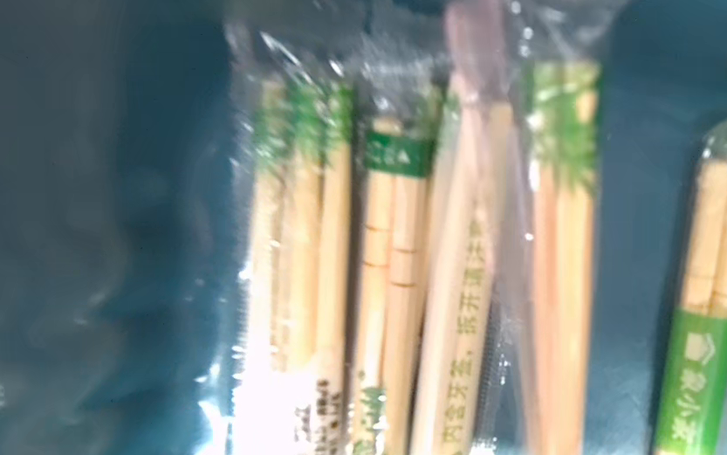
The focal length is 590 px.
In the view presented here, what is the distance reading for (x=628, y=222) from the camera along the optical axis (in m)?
0.103

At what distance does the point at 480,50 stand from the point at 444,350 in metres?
0.049

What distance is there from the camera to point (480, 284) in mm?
106

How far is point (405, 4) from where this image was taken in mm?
100

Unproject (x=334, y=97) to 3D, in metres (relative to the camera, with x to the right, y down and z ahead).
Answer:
(-0.003, -0.020, 0.109)

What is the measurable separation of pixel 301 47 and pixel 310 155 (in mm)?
16

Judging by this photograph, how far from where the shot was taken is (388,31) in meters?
0.102

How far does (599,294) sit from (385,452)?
51mm

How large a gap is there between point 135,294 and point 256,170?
32 mm

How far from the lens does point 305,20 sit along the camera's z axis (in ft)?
0.349

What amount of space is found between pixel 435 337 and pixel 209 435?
0.060 meters

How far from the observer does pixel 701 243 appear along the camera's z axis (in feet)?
0.303

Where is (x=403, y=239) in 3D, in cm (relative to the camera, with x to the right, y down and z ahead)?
(0.8, 0.2, 10.7)

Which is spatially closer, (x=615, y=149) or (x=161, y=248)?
(x=615, y=149)

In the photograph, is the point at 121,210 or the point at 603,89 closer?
the point at 603,89

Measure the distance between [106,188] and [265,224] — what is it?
2.4 cm

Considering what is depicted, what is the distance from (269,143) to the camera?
0.376ft

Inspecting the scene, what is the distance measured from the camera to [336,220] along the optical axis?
0.111m

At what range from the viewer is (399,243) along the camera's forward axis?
0.107 m

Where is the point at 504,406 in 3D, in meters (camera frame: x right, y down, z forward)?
(0.028, 0.034, 0.114)

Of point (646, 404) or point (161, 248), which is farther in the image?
point (161, 248)
